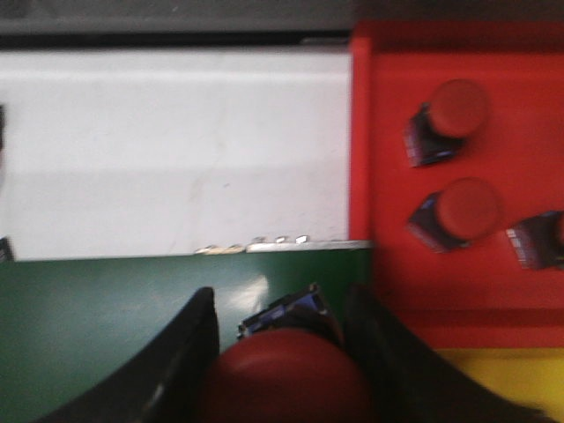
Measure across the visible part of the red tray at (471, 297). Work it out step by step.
Real span ≈ 22.7 cm
Opposite edges: (456, 22), (456, 346)
Span in pixels = 346 − 22 = 324 px
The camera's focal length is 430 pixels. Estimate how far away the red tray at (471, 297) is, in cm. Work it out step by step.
Depth = focal length × real span ÷ span in pixels = 430 × 22.7 ÷ 324 = 30.1 cm
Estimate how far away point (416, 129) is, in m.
0.32
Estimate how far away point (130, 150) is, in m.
0.36
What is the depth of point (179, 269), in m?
0.27
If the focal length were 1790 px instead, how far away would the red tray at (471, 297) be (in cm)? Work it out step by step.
Depth = focal length × real span ÷ span in pixels = 1790 × 22.7 ÷ 324 = 125.4 cm
